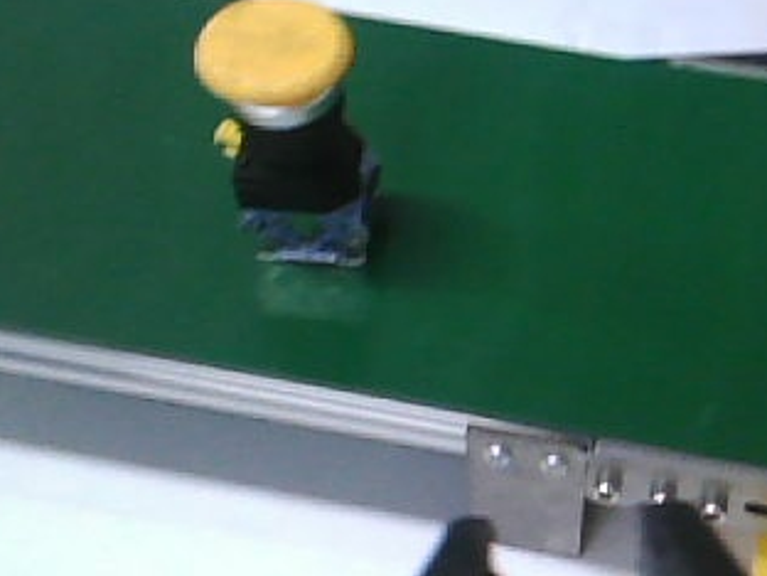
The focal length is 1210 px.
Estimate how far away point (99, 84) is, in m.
0.39
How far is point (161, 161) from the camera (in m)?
0.37
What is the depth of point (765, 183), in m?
0.38
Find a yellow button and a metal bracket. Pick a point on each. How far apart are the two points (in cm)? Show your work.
Yellow button: at (276, 50), depth ~ 29.7 cm
Metal bracket: at (532, 476), depth ~ 33.3 cm
Offset in the image plane ~ 12.6 cm
Depth offset = 33.3 - 29.7 = 3.6 cm
Distance = sqrt(offset in the image plane**2 + depth offset**2) = sqrt(12.6**2 + 3.6**2) = 13.1 cm
